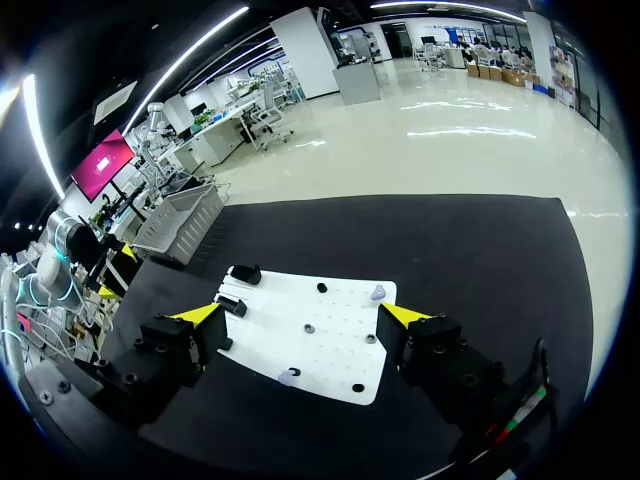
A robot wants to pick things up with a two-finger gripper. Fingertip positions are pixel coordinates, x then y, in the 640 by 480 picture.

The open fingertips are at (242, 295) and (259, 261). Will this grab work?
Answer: Yes

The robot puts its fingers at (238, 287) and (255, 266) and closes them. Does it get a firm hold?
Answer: Yes

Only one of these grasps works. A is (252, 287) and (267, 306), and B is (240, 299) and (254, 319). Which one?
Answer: B

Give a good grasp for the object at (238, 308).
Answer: [[235, 327], [255, 295]]

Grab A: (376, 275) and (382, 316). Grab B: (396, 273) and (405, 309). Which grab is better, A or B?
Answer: A

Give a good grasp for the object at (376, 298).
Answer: [[377, 283], [380, 308]]

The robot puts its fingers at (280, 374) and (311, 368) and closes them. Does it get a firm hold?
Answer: No

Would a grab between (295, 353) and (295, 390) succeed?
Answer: Yes

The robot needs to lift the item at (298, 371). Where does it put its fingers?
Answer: [[295, 360], [295, 383]]

